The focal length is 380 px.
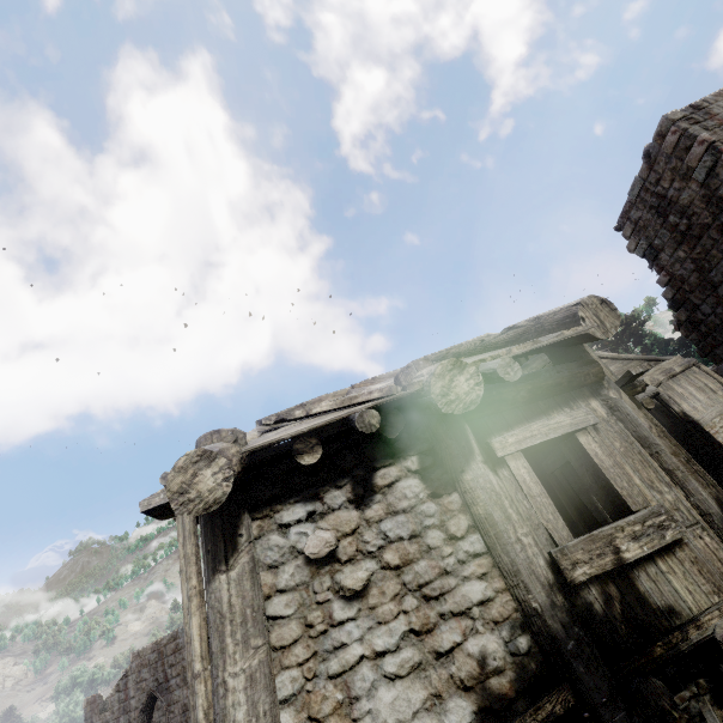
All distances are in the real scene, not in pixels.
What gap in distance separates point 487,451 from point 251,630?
292cm

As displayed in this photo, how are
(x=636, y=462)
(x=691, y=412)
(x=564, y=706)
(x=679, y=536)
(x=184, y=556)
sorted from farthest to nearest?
(x=691, y=412)
(x=184, y=556)
(x=636, y=462)
(x=679, y=536)
(x=564, y=706)

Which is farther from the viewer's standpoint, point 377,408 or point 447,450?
point 377,408

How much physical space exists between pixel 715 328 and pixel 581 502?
11.2 m

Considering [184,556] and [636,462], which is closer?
[636,462]

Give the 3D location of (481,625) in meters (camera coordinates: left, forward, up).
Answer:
(-1.04, 3.31, -2.29)

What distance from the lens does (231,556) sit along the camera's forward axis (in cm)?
350

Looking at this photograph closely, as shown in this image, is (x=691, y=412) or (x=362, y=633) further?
(x=691, y=412)

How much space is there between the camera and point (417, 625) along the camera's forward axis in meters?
3.31

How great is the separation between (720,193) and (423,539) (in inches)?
514

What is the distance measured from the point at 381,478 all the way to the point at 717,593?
3.29 m

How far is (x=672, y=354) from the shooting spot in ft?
186

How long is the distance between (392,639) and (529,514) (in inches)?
72.3

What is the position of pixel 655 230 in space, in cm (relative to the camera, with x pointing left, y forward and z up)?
(-993, 1296, 441)

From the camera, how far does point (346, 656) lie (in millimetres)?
3182

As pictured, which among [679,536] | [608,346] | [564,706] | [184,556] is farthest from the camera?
[608,346]

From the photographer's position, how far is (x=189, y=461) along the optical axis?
3322 millimetres

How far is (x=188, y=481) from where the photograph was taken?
3279 millimetres

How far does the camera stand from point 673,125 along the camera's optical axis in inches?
427

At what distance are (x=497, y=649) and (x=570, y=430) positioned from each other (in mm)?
2396

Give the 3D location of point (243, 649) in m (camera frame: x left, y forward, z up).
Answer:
(0.96, 3.10, -2.34)

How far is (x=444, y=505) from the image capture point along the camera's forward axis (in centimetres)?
392

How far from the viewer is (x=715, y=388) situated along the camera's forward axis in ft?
61.2
